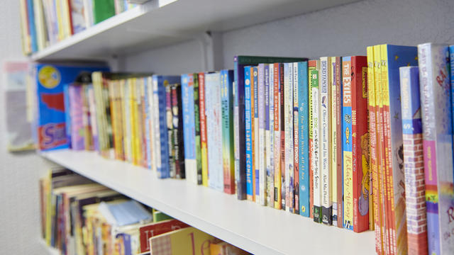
How far back from the lens is the blue book @ (x=303, y=138)?
Options: 0.411 meters | 0.239 meters | 0.706 meters
0.706 meters

Need to know how long the red book @ (x=360, y=144) is before moving on.
Options: 0.376 meters | 0.056 meters | 0.106 meters | 0.200 meters
0.200 meters

Measure longest side of the blue book @ (x=303, y=138).
Options: 0.192 meters | 0.280 meters
0.192 meters

